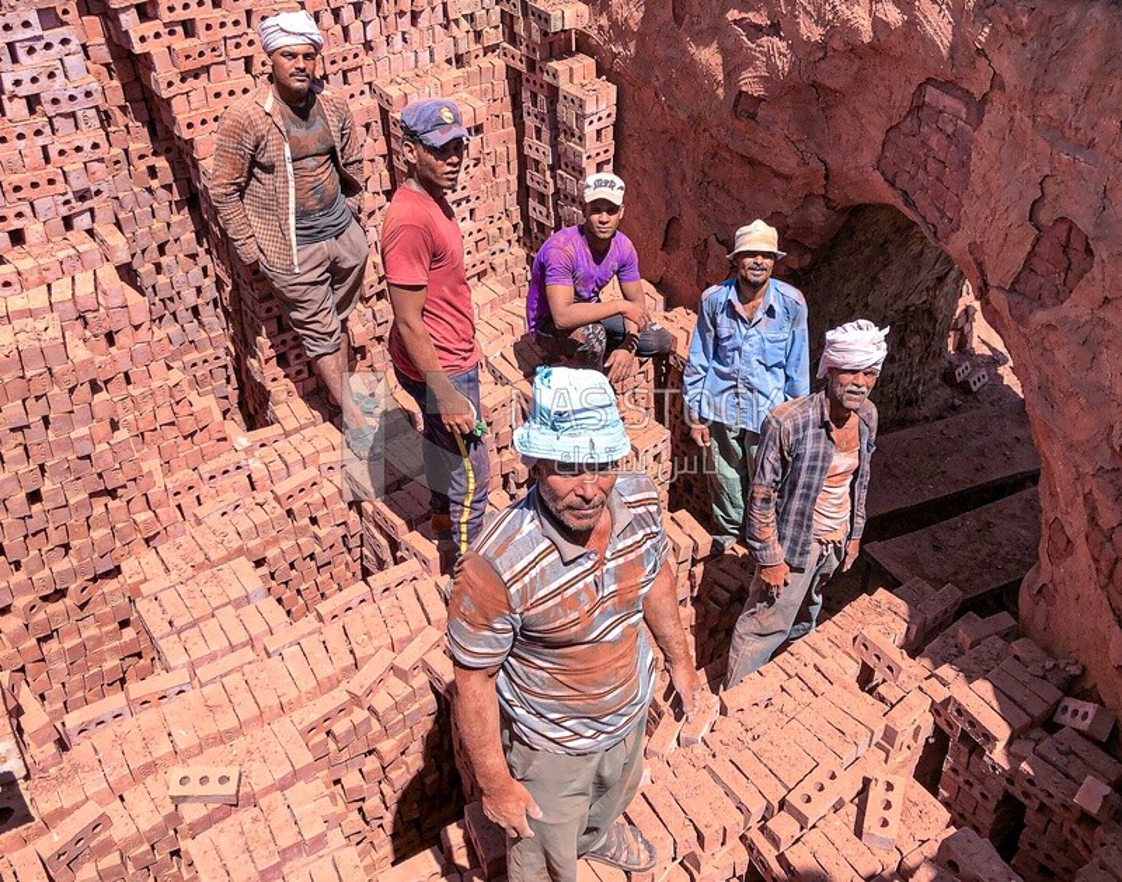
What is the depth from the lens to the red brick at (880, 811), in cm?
493.4
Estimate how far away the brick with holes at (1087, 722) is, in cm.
539.1
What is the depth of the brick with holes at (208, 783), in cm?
462.9
